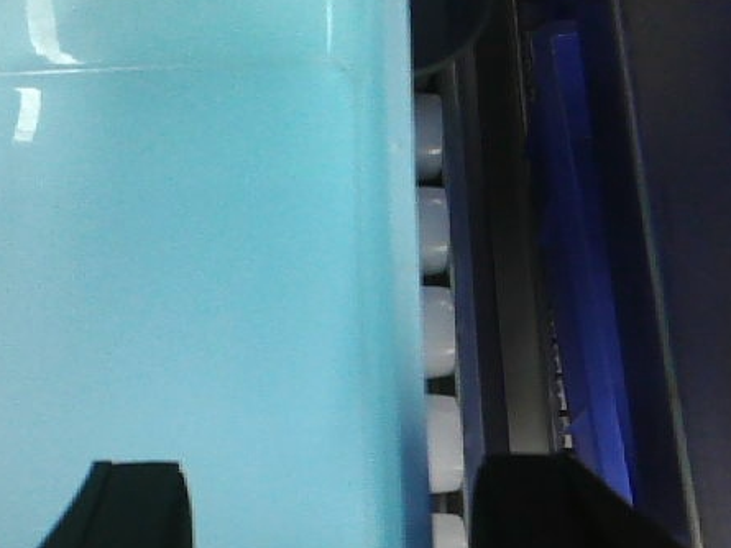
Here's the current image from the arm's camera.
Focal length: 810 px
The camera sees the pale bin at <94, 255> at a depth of 21.3 cm.
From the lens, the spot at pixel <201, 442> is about 20.5 cm away.
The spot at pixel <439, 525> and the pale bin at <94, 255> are 12.5 cm apart.
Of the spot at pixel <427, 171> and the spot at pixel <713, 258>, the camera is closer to the spot at pixel <713, 258>.
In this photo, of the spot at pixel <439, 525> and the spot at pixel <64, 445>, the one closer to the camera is the spot at pixel <64, 445>.
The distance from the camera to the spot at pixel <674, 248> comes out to 23.4 cm.
